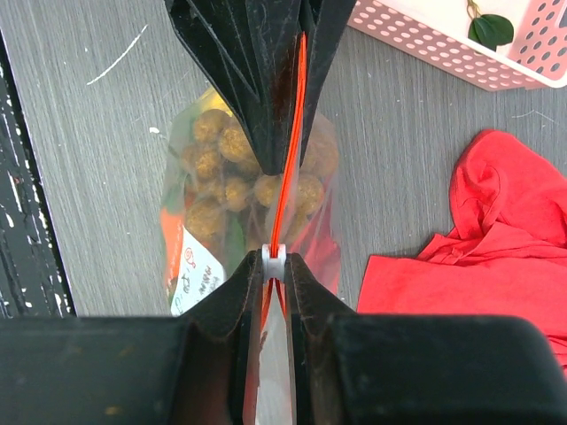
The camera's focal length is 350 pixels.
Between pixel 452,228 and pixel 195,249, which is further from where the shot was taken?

pixel 452,228

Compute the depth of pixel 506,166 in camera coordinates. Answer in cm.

39.5 cm

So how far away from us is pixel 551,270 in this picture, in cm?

39.4 cm

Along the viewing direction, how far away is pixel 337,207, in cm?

38.1 cm

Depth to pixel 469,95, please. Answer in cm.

38.6 cm

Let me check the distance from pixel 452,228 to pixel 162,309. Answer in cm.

34.6 cm

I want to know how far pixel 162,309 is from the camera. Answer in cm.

37.8 cm

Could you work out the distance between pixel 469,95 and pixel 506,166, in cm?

9.3 cm

